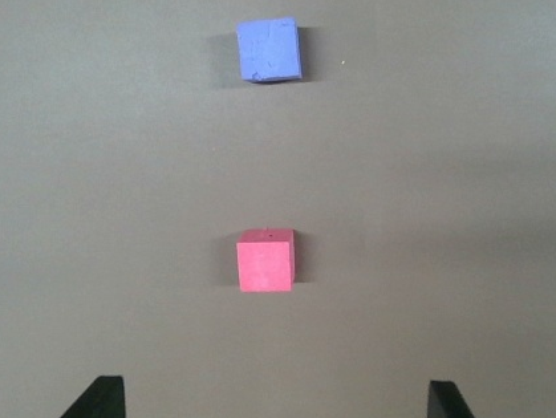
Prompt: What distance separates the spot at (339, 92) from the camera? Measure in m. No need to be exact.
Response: 0.60 metres

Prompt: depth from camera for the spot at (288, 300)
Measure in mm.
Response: 651 millimetres

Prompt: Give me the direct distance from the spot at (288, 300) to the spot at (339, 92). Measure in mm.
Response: 264 millimetres

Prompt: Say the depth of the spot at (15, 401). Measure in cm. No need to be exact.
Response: 72 centimetres

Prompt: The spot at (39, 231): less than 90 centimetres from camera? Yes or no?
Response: yes

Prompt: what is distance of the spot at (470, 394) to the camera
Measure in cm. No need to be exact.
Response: 65 centimetres

